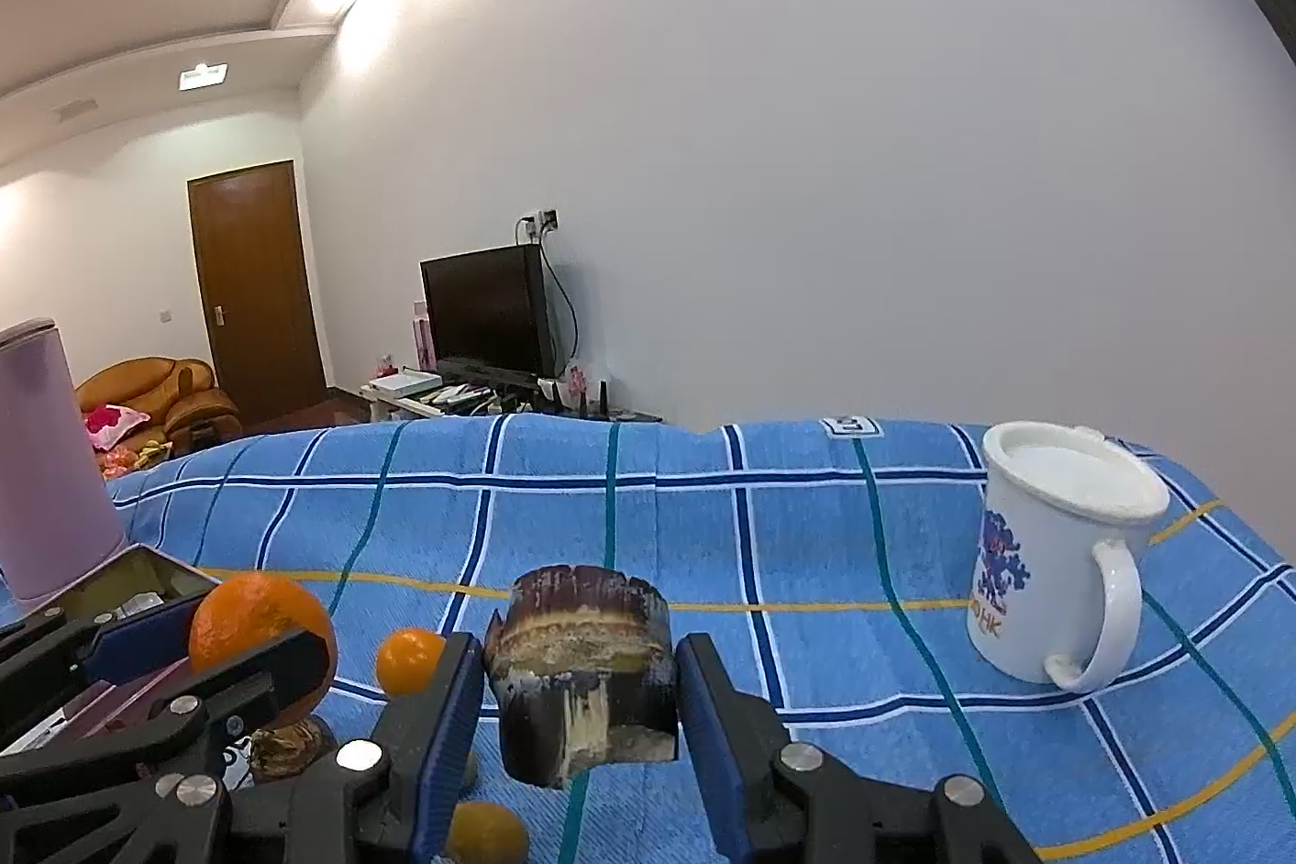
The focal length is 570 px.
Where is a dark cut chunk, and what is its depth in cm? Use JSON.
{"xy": [583, 679], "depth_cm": 10.1}
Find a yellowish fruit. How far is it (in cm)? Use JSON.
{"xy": [487, 839], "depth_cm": 14.8}
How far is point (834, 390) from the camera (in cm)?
117.6
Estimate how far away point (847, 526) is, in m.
0.284
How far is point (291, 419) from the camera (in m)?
3.822
